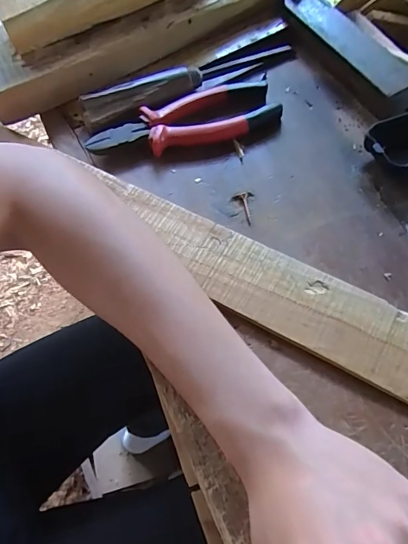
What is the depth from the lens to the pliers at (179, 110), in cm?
38.6
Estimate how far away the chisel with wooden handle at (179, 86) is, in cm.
40.0
